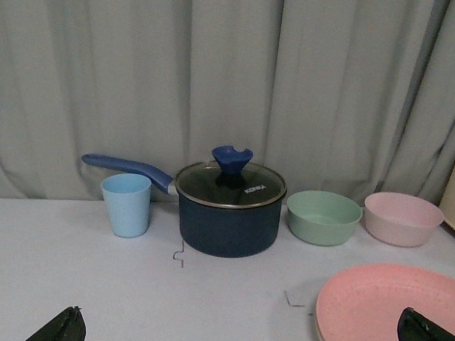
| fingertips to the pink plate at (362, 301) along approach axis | 11.3 inches. |
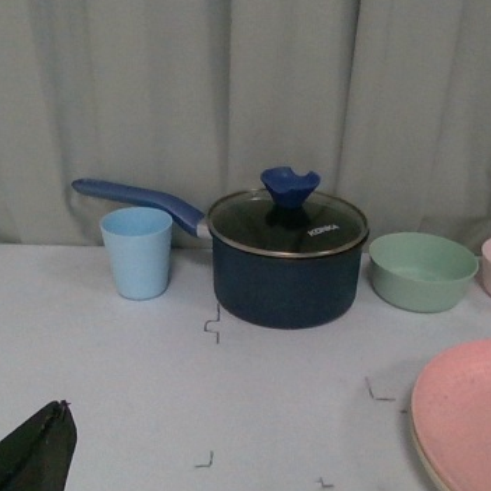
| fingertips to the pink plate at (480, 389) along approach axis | 11.5 inches. |
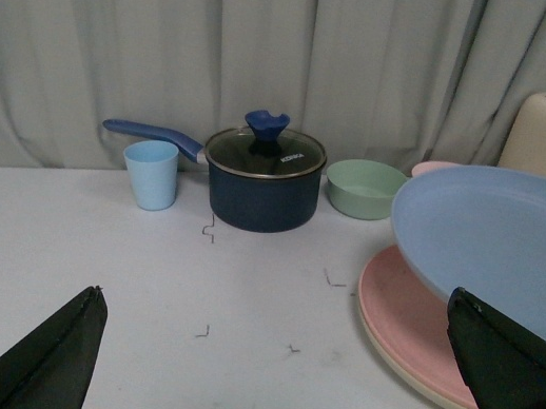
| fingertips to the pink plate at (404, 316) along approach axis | 9.1 inches. |
